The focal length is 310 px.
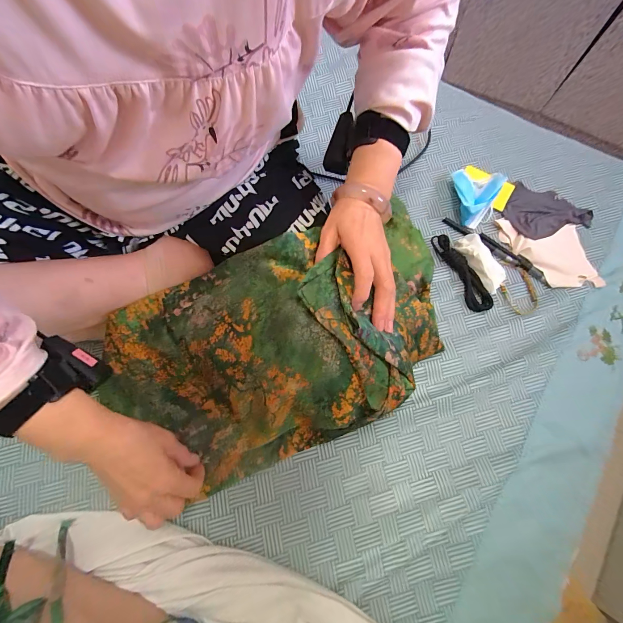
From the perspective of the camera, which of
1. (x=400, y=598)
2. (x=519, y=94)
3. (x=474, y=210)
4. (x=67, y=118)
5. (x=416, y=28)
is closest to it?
(x=67, y=118)

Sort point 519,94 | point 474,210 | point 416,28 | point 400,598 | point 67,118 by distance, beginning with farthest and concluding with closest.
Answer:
point 519,94
point 474,210
point 400,598
point 416,28
point 67,118

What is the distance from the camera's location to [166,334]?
394mm

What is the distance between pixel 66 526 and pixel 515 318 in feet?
2.203

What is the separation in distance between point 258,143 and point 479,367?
0.425 m

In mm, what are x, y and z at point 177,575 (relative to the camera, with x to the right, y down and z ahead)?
(-153, 303, 353)

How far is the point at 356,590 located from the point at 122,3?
58.3 centimetres

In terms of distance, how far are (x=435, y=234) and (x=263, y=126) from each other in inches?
13.65

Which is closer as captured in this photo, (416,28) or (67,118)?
(67,118)

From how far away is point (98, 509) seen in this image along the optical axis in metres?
0.388

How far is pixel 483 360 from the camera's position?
0.464 metres

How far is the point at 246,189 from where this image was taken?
0.409 metres

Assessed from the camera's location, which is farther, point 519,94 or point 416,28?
point 519,94

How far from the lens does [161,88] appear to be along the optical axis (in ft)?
0.810

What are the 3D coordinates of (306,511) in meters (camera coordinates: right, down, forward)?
(-0.007, 0.258, 0.398)

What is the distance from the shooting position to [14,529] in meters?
0.372

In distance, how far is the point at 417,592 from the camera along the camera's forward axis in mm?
377

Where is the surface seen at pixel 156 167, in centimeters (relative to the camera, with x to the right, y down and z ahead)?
(-15.3, -14.1, 30.3)

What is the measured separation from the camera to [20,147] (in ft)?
0.767

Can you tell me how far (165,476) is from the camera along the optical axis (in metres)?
0.331

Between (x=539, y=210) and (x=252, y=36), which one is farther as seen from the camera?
(x=539, y=210)

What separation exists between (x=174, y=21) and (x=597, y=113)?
1267 millimetres

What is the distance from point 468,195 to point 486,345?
0.243 m
